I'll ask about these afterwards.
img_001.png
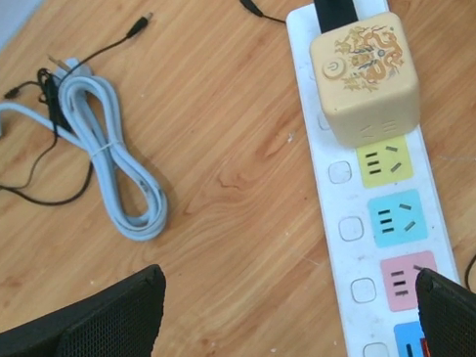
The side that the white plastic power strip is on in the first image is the right.
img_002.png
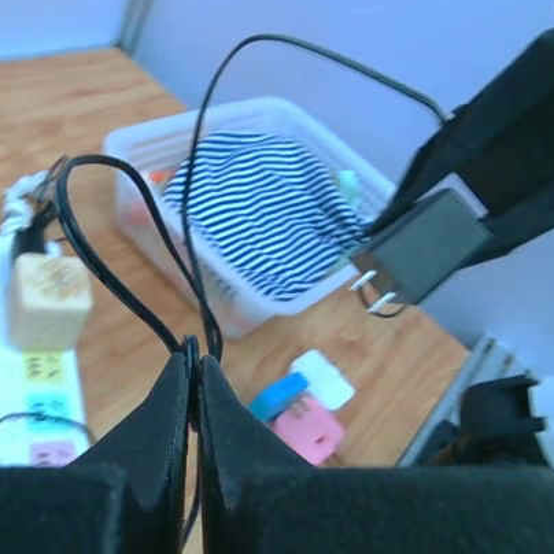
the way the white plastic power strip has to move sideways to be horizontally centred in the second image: right.
